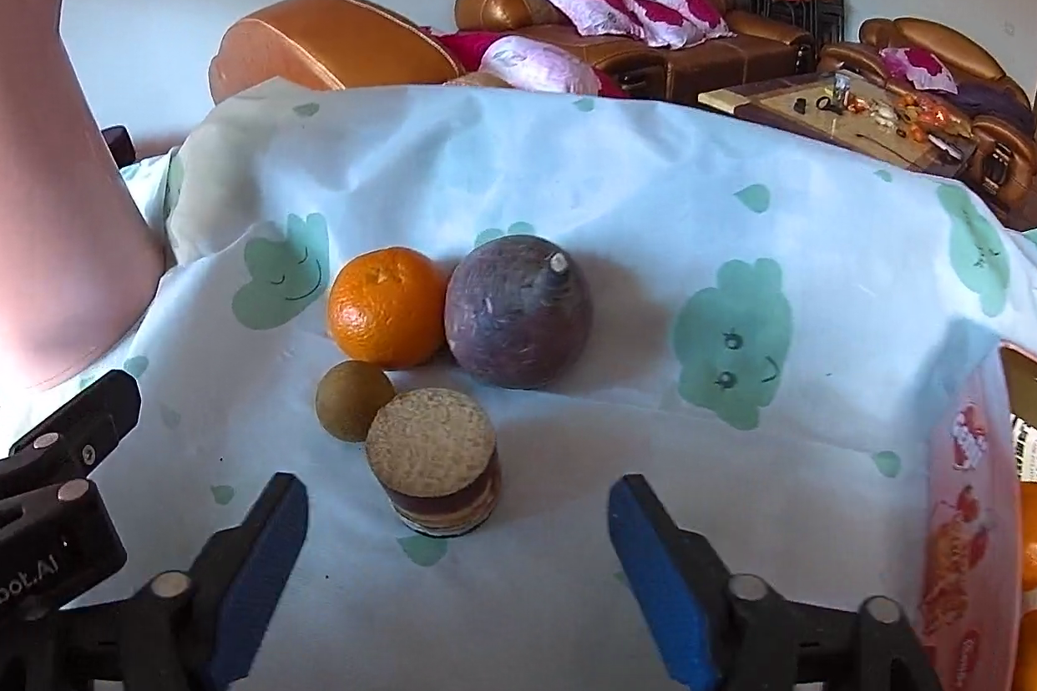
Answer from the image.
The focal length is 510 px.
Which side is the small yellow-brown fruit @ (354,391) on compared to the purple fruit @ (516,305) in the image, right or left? Left
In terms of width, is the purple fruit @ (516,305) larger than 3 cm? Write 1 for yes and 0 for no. 1
